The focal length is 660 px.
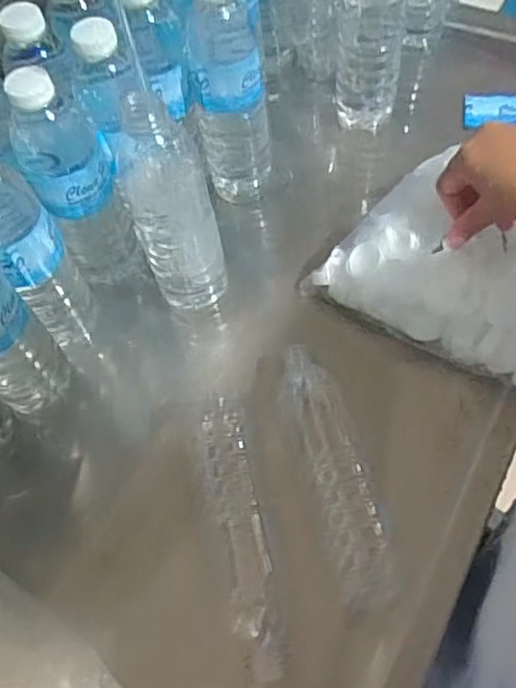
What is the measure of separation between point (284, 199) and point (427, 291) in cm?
21.2

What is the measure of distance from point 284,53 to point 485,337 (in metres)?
0.422

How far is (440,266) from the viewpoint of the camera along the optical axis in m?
0.533

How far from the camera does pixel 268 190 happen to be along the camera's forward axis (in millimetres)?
672

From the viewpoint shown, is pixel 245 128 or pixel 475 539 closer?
pixel 475 539

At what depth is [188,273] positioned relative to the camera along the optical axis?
1.836 ft

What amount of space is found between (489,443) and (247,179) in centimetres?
34.2

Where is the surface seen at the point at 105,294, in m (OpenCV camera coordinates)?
(-0.143, -0.045, 0.633)

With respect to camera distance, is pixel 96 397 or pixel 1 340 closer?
pixel 1 340

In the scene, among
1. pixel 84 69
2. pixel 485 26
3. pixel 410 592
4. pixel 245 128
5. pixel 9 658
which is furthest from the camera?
pixel 485 26

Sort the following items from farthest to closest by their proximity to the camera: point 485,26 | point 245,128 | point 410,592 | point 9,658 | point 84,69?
point 485,26
point 245,128
point 84,69
point 410,592
point 9,658

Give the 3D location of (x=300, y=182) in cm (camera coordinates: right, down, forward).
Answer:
(4.5, -16.5, 68.2)

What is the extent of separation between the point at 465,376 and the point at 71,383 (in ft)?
1.119

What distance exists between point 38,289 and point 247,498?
0.746 ft

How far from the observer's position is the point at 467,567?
468mm

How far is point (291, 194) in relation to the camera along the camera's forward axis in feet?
2.230

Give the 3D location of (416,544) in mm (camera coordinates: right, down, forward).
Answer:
(119, 150, 479)

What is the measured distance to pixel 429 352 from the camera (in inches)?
21.64

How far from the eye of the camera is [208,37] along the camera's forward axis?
58.9 centimetres

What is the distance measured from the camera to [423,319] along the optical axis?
53.5 cm

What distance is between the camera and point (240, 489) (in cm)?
45.4

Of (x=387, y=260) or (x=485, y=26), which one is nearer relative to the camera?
(x=387, y=260)

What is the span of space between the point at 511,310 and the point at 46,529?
435 mm
